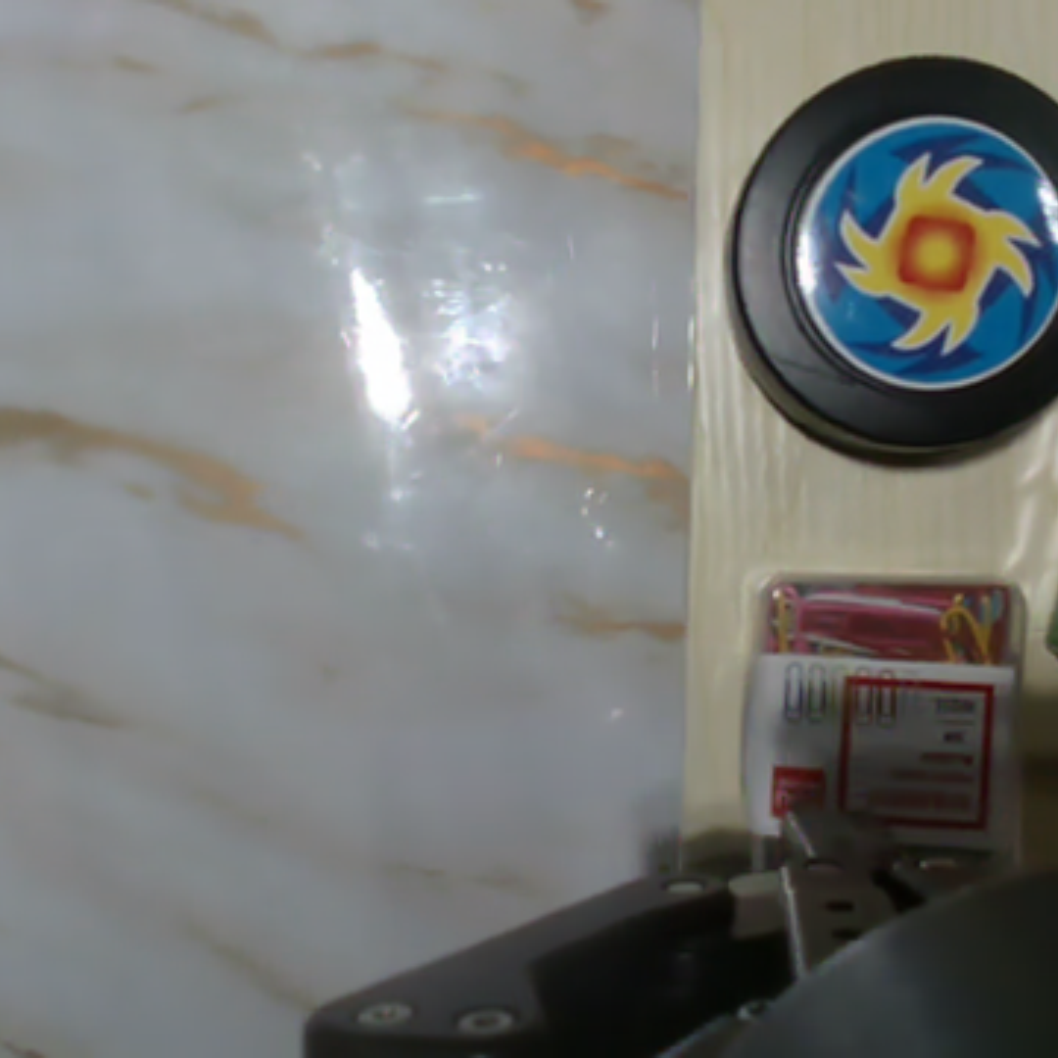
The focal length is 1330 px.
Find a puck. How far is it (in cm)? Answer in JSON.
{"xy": [924, 254], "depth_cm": 24.6}
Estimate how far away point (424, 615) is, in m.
0.410
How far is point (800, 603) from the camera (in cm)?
25.8
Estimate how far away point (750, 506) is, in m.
0.278
